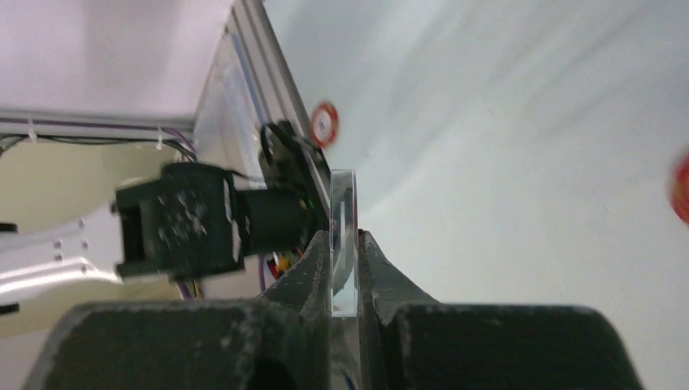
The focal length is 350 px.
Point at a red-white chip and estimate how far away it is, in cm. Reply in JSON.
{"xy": [323, 115], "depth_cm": 31.2}
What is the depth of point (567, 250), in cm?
16.7
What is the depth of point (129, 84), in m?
0.51
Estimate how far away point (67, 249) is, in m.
0.27
